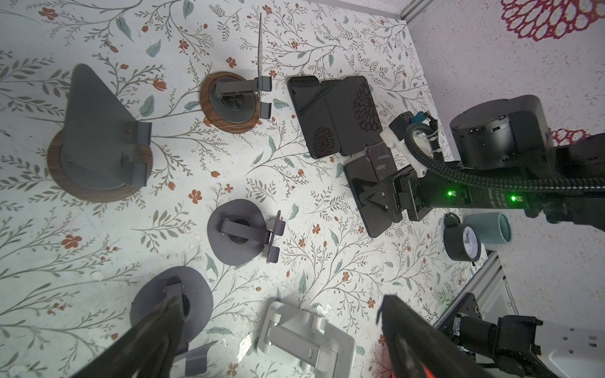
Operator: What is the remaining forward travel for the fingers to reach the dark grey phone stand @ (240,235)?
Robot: ~16.5 cm.
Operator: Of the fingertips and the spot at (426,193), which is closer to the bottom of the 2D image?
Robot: The fingertips.
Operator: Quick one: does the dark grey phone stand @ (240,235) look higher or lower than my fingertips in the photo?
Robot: Higher.
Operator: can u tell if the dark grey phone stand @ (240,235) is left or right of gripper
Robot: Left.
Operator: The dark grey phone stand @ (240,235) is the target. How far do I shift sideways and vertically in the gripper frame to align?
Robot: Left: 5.6 cm / down: 9.3 cm.
